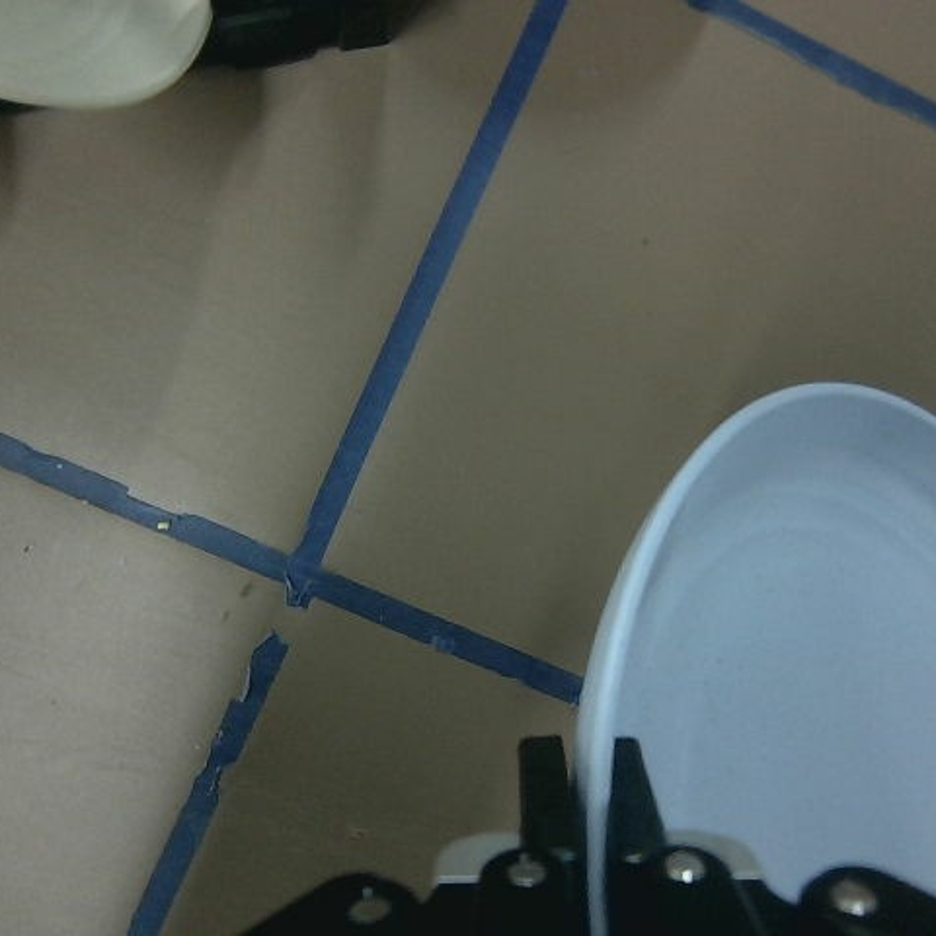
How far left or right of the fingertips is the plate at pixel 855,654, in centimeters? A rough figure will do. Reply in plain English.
Compared with the fingertips, the plate at pixel 855,654 sits off to the side by 7 cm to the right.
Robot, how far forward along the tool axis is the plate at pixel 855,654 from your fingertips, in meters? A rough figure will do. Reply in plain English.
Depth-wise, along the approach, the plate at pixel 855,654 lies in front of the fingers by 0.06 m.
